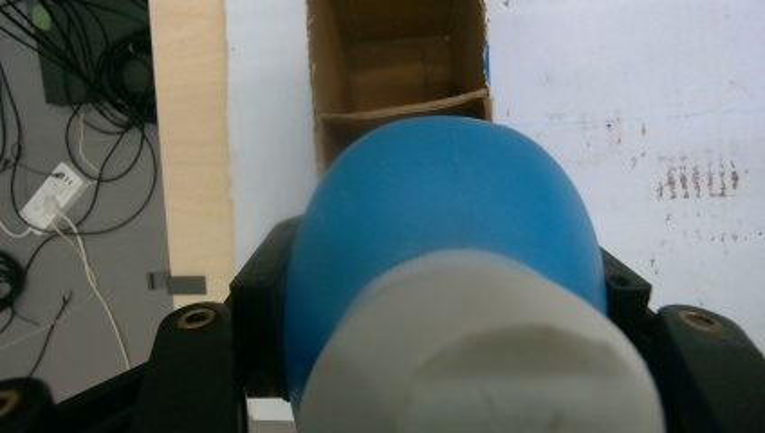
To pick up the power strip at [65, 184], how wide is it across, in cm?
about 10.0 cm
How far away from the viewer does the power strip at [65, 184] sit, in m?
about 1.127 m
